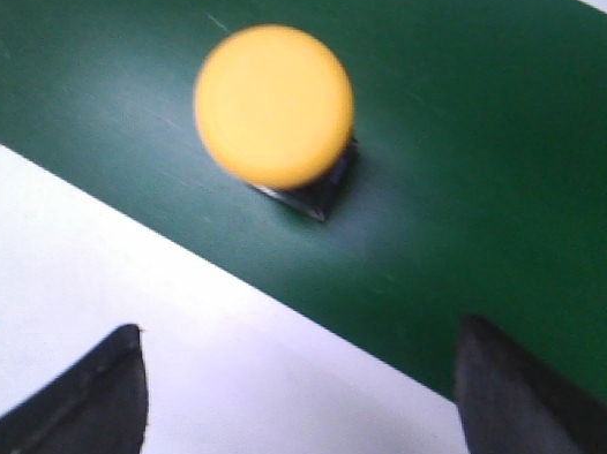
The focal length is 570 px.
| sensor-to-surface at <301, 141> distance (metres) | 0.111 |
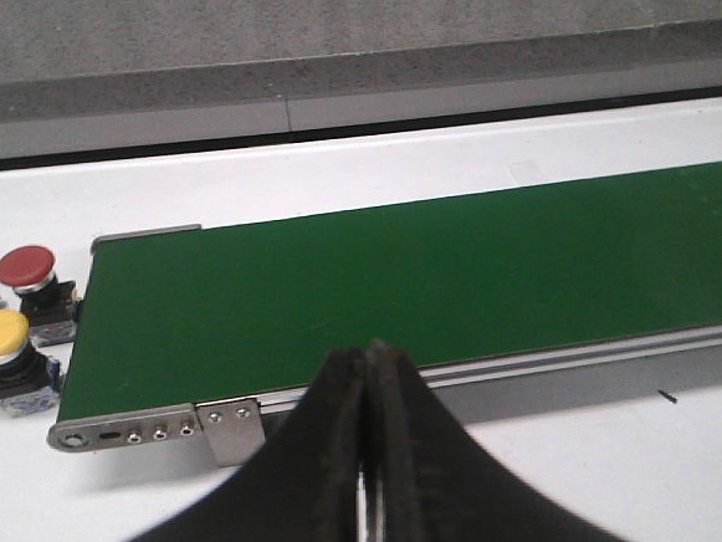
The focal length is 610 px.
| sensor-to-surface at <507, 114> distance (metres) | 0.658 |
